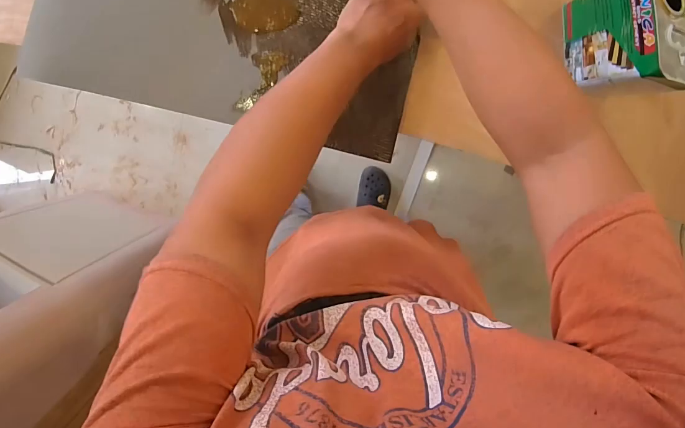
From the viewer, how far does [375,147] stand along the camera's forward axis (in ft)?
1.70

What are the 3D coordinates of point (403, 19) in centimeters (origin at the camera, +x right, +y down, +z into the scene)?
(6.4, -20.5, 36.5)

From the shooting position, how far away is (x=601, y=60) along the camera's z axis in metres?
0.41

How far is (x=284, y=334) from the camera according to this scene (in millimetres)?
321

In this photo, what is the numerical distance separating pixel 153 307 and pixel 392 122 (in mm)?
390

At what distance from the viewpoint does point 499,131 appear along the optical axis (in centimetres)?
27.6

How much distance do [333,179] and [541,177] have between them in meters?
1.08

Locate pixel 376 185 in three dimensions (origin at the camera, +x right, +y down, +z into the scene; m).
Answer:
(0.111, -0.095, 1.265)

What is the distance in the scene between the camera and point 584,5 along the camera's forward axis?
426 millimetres

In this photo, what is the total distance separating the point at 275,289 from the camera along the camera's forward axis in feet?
1.33

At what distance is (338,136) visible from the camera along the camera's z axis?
521 millimetres

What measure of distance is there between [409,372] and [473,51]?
9.68 inches

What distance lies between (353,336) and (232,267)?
0.376 feet

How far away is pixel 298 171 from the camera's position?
1.035ft

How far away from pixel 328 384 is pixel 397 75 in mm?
395

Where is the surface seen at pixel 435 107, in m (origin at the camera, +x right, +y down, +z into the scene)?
(0.141, -0.161, 0.554)

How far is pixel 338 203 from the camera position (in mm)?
1249

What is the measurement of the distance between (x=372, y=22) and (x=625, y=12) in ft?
1.12
